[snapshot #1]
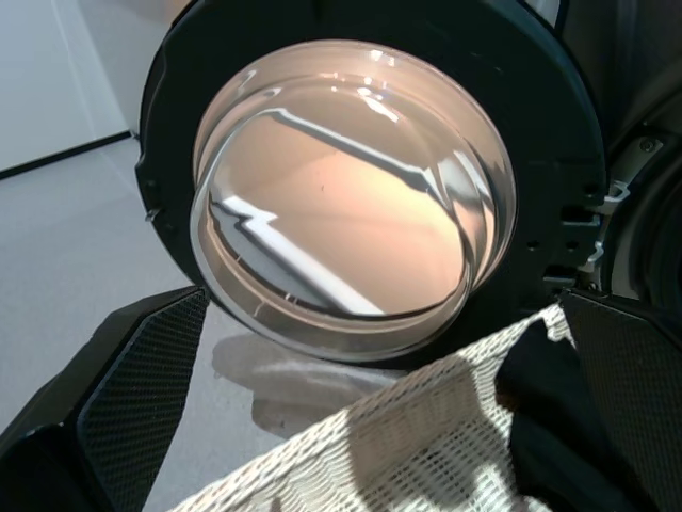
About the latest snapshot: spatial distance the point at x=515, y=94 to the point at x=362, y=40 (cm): 11.3
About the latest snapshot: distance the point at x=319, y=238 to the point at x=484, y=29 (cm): 18.6
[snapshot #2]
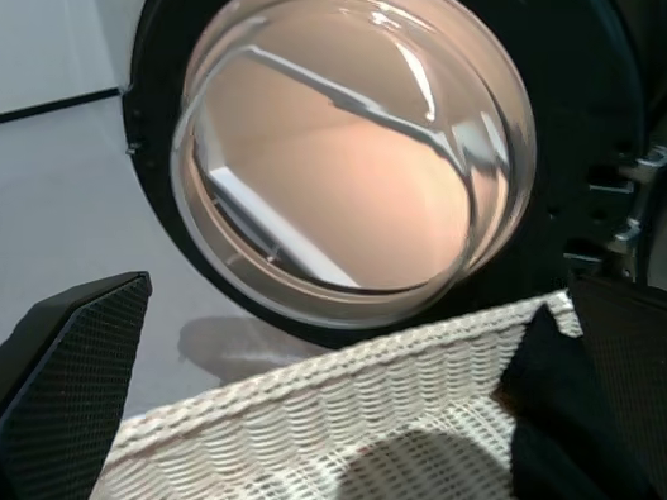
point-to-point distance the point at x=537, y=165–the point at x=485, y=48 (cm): 9.5
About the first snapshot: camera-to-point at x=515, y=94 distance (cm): 29.1
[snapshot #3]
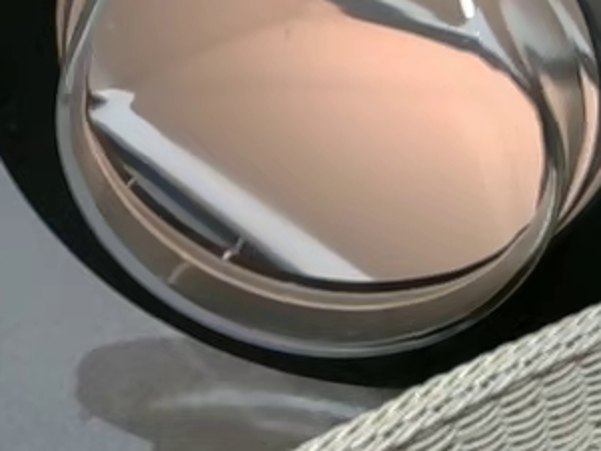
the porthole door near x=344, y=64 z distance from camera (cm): 33.7
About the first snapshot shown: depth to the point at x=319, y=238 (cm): 33.9
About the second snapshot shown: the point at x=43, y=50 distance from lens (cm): 149.6
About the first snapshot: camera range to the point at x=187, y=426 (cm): 71.0
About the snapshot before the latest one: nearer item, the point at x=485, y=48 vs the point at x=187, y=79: point at x=485, y=48
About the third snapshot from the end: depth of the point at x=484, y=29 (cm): 27.0
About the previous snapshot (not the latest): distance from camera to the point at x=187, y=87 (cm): 39.9
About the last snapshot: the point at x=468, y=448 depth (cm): 32.9
